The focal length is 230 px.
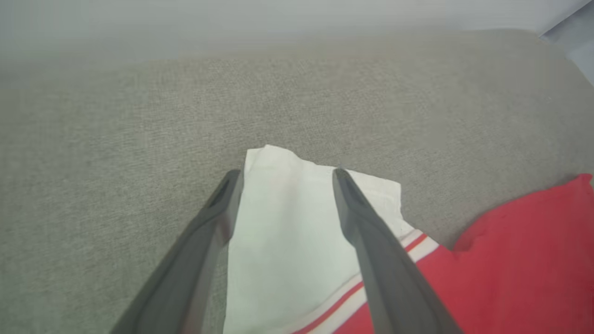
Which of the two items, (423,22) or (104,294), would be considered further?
(423,22)

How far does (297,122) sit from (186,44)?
27.0 cm

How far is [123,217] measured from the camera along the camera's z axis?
0.152 meters

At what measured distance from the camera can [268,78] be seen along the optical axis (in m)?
0.226

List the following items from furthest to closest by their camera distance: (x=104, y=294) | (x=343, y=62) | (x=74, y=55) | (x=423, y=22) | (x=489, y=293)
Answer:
1. (x=423, y=22)
2. (x=74, y=55)
3. (x=343, y=62)
4. (x=489, y=293)
5. (x=104, y=294)

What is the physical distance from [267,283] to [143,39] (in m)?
0.375

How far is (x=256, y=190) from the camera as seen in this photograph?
17.5 centimetres

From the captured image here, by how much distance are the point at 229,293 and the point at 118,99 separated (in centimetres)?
17.8

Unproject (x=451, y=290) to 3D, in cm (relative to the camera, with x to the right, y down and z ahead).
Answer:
(12.4, 10.4, 17.4)

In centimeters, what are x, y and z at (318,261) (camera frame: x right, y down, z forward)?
(1.7, 7.5, 16.8)

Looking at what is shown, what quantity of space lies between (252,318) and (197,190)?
3.74 inches

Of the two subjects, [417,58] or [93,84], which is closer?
[93,84]

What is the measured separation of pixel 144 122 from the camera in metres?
0.183

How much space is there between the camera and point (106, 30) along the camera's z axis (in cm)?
30.0

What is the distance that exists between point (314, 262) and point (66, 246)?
16.4 centimetres

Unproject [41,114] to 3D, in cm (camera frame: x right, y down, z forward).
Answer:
(-19.9, -3.5, 16.9)

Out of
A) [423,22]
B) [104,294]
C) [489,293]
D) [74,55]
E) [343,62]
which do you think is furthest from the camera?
[423,22]

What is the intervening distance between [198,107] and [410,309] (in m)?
0.200

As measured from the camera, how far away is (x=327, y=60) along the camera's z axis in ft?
0.830

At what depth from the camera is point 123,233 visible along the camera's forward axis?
0.489ft

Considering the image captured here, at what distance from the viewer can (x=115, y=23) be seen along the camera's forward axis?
0.296m

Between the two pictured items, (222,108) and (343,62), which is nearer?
(222,108)

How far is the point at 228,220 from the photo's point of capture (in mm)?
82
